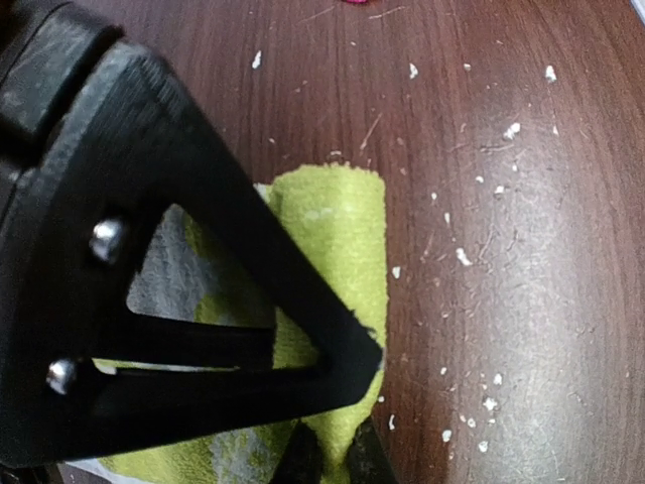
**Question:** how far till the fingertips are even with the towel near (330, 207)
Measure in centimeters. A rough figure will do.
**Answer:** 1 centimeter

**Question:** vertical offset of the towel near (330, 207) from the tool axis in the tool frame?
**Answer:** 6.5 cm up

